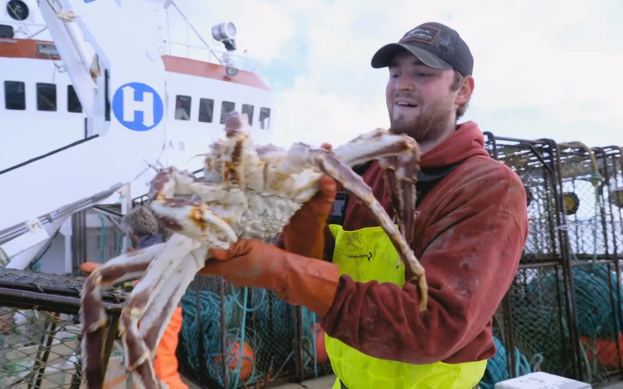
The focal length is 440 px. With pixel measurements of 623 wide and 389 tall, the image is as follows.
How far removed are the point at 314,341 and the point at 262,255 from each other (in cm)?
365

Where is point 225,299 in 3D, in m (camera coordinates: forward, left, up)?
(4.29, 0.85, -1.03)

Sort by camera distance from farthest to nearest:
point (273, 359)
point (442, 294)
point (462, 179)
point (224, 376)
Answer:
point (273, 359)
point (224, 376)
point (462, 179)
point (442, 294)

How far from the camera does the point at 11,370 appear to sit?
1.60m

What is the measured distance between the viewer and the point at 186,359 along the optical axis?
199 inches

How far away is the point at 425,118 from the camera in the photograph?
157cm

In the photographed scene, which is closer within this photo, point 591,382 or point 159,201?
point 159,201

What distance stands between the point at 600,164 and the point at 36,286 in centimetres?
538

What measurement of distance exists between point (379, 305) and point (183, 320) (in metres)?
4.41

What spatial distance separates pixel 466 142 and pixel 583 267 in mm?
4142

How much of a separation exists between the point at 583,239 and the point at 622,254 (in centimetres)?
39

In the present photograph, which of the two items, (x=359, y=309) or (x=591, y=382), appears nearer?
(x=359, y=309)

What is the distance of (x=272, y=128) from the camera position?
12469 millimetres

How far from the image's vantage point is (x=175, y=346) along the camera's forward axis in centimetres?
302

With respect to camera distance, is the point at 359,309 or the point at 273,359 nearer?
the point at 359,309

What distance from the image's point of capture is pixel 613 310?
437 cm

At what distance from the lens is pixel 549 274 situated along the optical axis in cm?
436

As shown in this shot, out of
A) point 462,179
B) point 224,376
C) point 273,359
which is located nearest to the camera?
point 462,179

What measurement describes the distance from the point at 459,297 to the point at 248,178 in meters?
0.69

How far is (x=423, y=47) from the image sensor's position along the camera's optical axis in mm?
1501

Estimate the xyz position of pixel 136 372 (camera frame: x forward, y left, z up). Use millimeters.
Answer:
(1237, 497, -503)

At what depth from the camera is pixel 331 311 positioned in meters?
1.21

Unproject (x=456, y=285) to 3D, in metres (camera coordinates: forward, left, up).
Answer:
(1.17, -0.39, -0.25)
